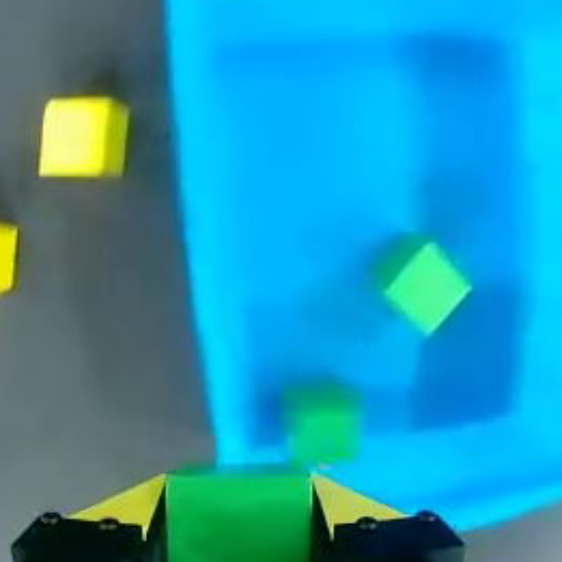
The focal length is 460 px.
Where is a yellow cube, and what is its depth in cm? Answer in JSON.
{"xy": [85, 128], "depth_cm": 16.9}
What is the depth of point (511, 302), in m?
0.210
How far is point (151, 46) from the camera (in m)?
0.185
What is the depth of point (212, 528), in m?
0.095
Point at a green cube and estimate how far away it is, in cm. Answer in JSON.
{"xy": [324, 412], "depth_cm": 20.1}
